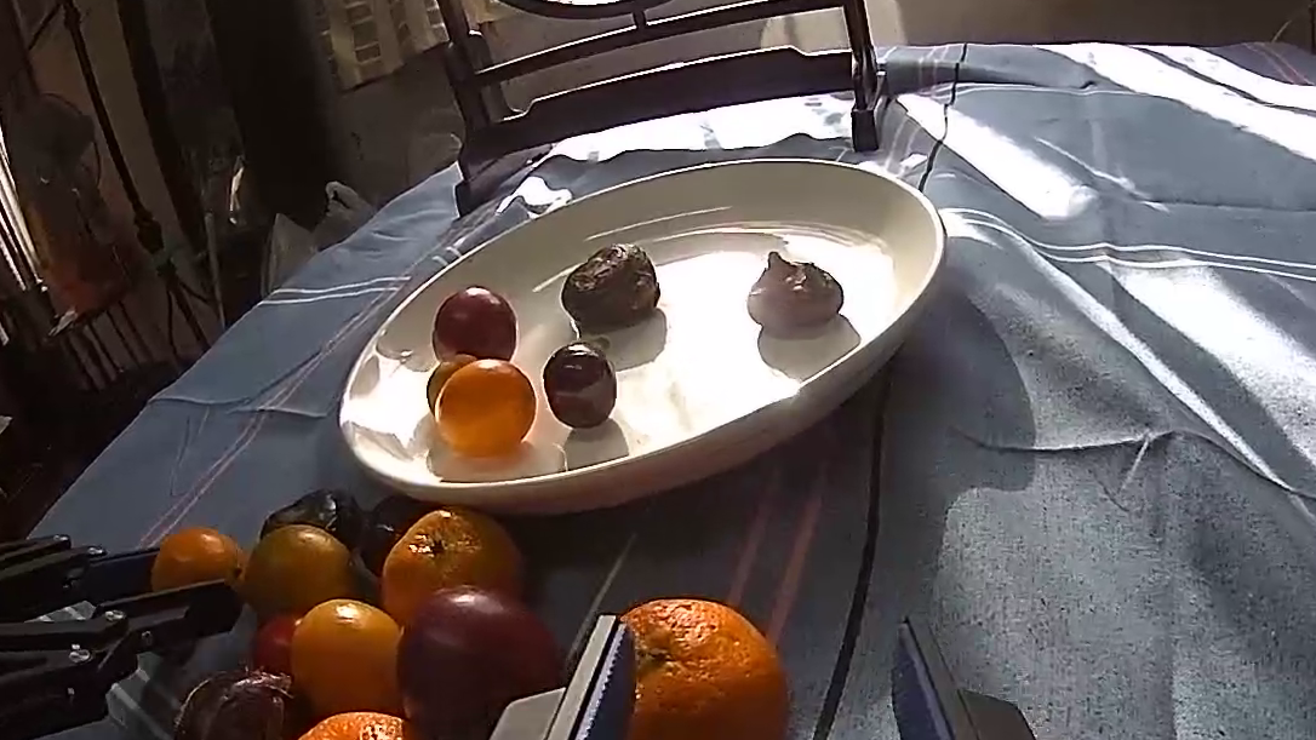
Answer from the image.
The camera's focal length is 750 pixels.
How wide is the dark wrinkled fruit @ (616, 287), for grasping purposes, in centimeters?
4.4 cm
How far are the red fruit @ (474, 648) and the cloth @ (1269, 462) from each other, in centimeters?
22.4 cm
